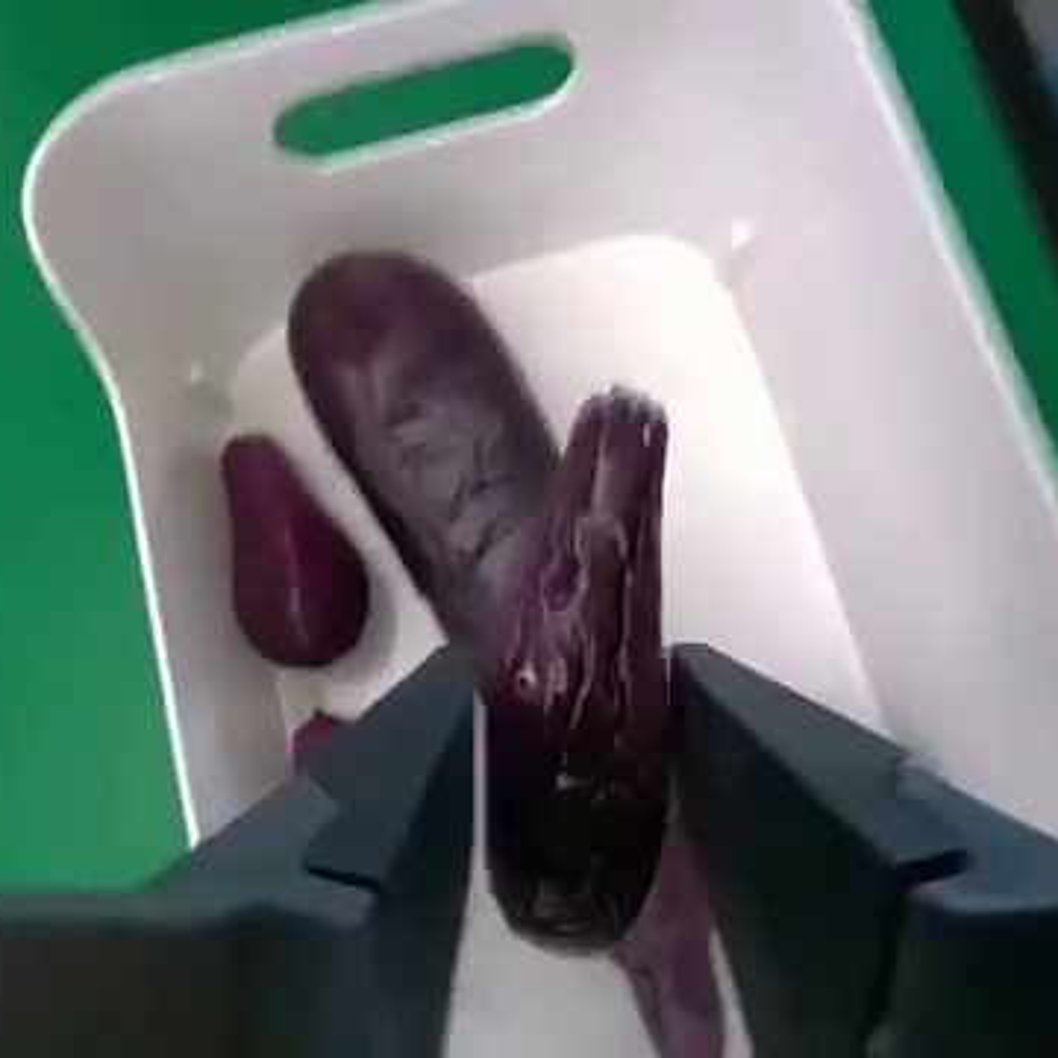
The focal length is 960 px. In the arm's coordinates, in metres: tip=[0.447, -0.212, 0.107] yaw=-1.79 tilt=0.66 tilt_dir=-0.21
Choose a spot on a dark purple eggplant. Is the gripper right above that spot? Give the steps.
Dark purple eggplant: pixel (583, 692)
Going straight down, the gripper lands at: (569, 705)
Gap right in the picture ≈ 0.001 m
Gap up in the picture ≈ -0.001 m
Picture right, in the arm's axes = (cos(yaw), sin(yaw)) = (cos(-1.79), sin(-1.79)) = (-0.217, -0.976)
Picture up, in the arm's axes = (-sin(yaw), cos(yaw)) = (0.976, -0.217)
Move = gap right · picture right + gap up · picture up = 0.001 · (-0.217, -0.976) + (-0.001) · (0.976, -0.217) = (-0.001, -0.001) m
New position = tip + move = (0.447, -0.212) + (-0.001, -0.001) = (0.446, -0.213) m
Length of the move = √((-0.001)² + (-0.001)²) = 0.001 m
Lined up (within 0.02 m)? 0.001 < 0.02, so yes
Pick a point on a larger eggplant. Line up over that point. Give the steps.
Larger eggplant: pixel (412, 442)
Going straight down, the gripper lands at: (569, 705)
Gap right in the picture ≈ -0.023 m
Gap up in the picture ≈ 0.057 m
Picture right, in the arm's axes = (cos(yaw), sin(yaw)) = (cos(-1.79), sin(-1.79)) = (-0.217, -0.976)
Picture up, in the arm's axes = (-sin(yaw), cos(yaw)) = (0.976, -0.217)
Move = gap right · picture right + gap up · picture up = -0.023 · (-0.217, -0.976) + 0.057 · (0.976, -0.217) = (0.061, 0.010) m
New position = tip + move = (0.447, -0.212) + (0.061, 0.010) = (0.508, -0.202) m
Length of the move = √(0.061² + 0.010²) = 0.062 m
Lined up already (within 0.02 m)? 0.062 ≥ 0.02, so no
